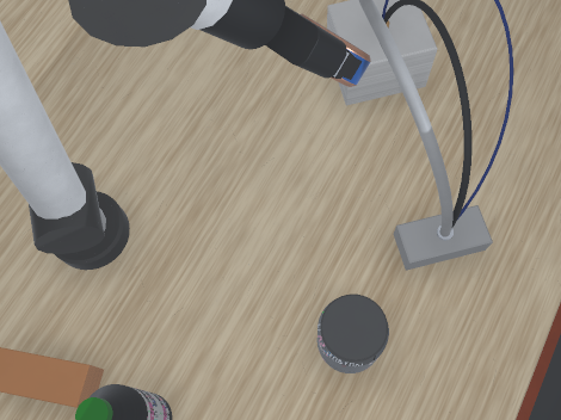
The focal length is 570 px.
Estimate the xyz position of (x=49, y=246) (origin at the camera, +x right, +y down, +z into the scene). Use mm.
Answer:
(-273, 43, 677)

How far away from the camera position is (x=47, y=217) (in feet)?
2.12

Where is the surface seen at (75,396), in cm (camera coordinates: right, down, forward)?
(-23.4, 21.4, 65.2)

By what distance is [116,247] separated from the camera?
745 millimetres

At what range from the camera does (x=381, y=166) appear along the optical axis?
795 millimetres

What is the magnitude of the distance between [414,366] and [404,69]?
37.1 cm

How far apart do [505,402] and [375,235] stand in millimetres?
257

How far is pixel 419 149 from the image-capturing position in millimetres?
801

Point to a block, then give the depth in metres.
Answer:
(43, 377), 0.662 metres

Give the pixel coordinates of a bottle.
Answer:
(123,418)

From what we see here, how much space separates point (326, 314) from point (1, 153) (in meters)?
0.36

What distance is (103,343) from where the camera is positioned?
72.5cm

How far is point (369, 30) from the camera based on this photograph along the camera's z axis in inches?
30.31

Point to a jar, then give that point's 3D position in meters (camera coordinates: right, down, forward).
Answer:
(352, 333), at (0.078, 0.134, 0.612)

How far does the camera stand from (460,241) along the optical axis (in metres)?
0.71

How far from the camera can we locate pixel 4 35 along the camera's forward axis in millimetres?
427

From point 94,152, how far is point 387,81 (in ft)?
1.41
